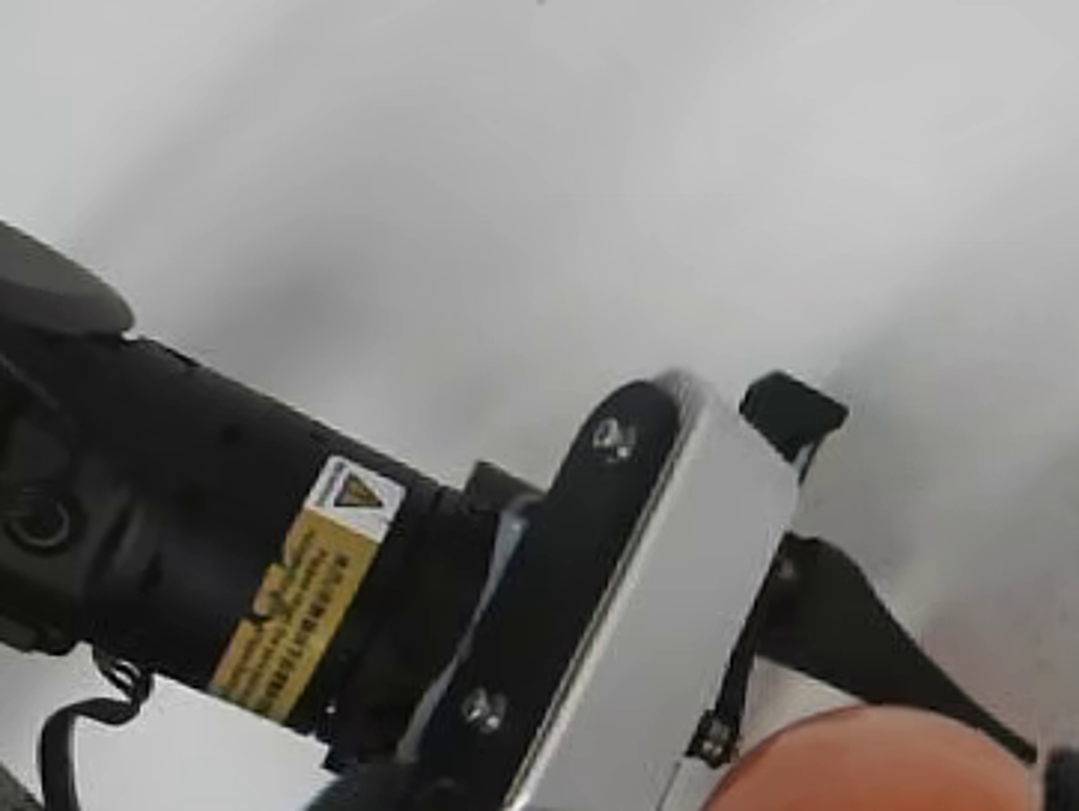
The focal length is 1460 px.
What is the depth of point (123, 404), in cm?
25.3
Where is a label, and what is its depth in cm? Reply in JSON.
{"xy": [305, 597], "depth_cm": 25.7}
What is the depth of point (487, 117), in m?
0.43
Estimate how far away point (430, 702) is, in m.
0.23
